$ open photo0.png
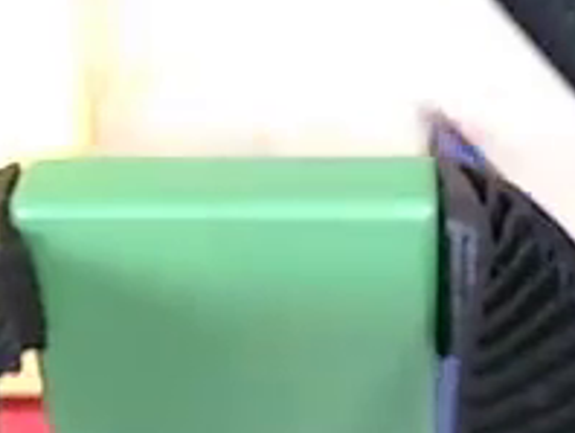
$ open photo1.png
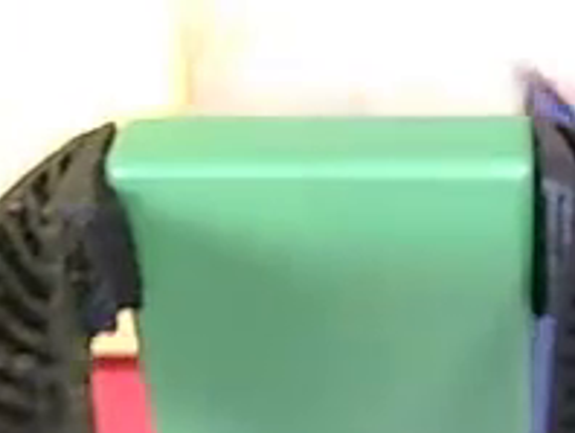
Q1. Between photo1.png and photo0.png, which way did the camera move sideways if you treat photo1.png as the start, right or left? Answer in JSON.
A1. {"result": "right"}

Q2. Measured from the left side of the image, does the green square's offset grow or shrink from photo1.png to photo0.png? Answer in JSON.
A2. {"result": "shrink"}

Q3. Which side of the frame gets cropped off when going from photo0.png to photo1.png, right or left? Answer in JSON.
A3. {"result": "right"}

